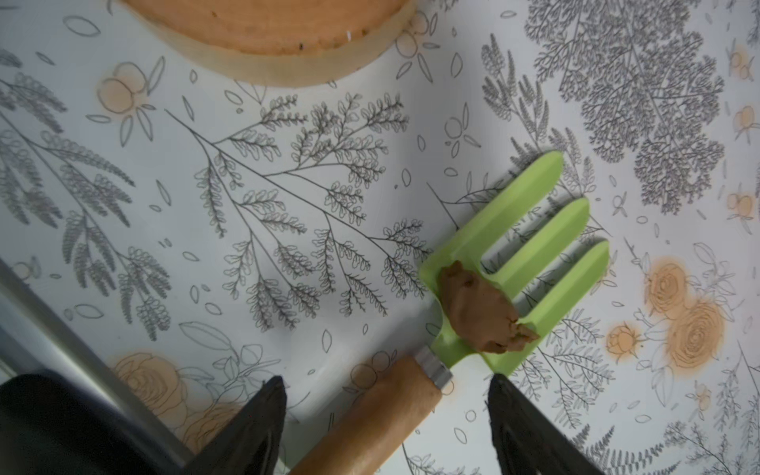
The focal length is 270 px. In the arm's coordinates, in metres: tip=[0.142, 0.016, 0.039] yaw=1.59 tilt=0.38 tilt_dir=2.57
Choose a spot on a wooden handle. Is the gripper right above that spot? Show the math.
Wooden handle: pixel (399, 401)
Spot straight below the gripper: (371, 344)
Gap right in the picture ≈ 0.009 m
Gap up in the picture ≈ -0.016 m
Picture right, in the arm's axes = (cos(yaw), sin(yaw)) = (cos(1.59), sin(1.59)) = (-0.019, 1.000)
Picture up, in the arm's axes = (-sin(yaw), cos(yaw)) = (-1.000, -0.019)
Move = gap right × picture right + gap up × picture up = 0.009 × (-0.019, 1.000) + (-0.016) × (-1.000, -0.019) = (0.016, 0.009) m
New position = tip + move = (0.142, 0.016) + (0.016, 0.009) = (0.158, 0.025) m
Length of the move = √(0.016² + 0.009²) = 0.018 m
Lined up (within 0.02 m)? 0.018 < 0.02, so yes
